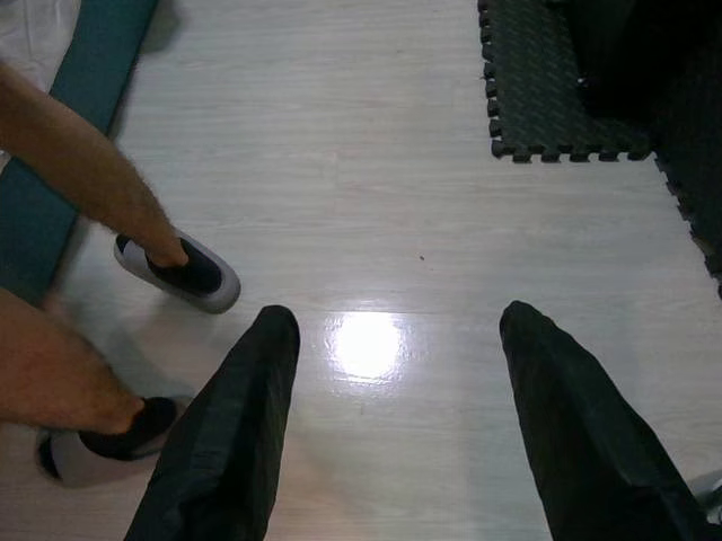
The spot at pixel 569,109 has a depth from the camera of 89.1 cm.
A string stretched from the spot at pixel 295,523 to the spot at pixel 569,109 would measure 86.6 cm.
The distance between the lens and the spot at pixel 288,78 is 101.2 cm.
